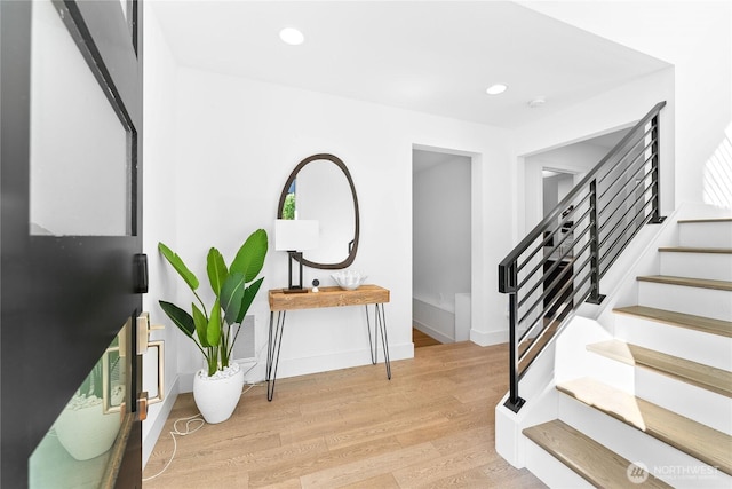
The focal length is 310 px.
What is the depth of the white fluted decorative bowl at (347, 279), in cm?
271.7
